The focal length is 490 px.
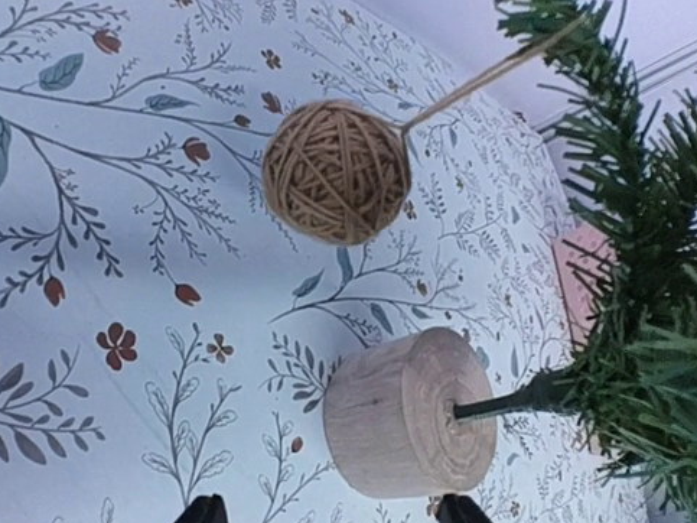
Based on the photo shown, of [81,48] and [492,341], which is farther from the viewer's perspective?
[492,341]

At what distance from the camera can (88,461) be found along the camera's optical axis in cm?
14.2

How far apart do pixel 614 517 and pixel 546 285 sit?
0.976 ft

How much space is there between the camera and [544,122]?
785mm

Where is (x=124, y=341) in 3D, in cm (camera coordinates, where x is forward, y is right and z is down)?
(16.9, -8.3, 3.0)

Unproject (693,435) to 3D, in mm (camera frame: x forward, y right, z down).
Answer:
(114, 102, 50)

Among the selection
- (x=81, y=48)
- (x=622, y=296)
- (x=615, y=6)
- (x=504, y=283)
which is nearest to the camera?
(x=622, y=296)

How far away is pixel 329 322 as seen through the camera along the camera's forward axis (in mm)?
252

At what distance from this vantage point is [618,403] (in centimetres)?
14.6

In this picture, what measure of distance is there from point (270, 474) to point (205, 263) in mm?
95

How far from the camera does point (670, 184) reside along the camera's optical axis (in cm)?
14.0

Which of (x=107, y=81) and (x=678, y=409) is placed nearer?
(x=678, y=409)

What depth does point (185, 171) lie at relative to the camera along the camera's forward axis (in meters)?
0.218

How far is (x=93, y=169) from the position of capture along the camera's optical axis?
18.2cm

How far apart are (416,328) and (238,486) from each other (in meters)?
0.160

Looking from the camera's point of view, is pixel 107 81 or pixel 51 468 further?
pixel 107 81

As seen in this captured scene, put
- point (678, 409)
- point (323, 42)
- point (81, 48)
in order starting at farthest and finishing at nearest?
point (323, 42) > point (81, 48) > point (678, 409)

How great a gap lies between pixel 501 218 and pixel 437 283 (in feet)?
0.583

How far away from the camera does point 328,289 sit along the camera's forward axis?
26.1 cm

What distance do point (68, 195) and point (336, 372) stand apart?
0.149 meters

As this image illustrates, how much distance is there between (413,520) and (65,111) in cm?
26.6

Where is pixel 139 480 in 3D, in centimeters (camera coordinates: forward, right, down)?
(15.2, -7.4, 7.8)

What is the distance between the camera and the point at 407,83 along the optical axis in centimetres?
44.2
